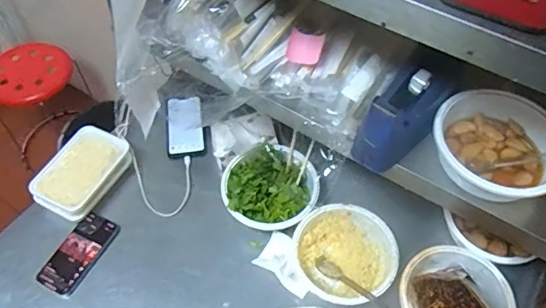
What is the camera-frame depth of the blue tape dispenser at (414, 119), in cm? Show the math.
Opposite edges: (451, 58), (358, 163)
Real size across the view ≈ 18.8 cm
Size in the image = √((451 - 358)² + (163 - 58)²) = 140 px
Focal length ≈ 480 px
Distance from the camera = focal length · real size / size in the image = 480 · 18.8 / 140 = 64.5 cm
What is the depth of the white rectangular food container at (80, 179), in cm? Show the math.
Opposite edges: (114, 135), (49, 210)
Real size across the view ≈ 18.7 cm
Size in the image = √((114 - 49)² + (210 - 135)²) = 99 px
Distance from the camera = focal length · real size / size in the image = 480 · 18.7 / 99 = 90.7 cm
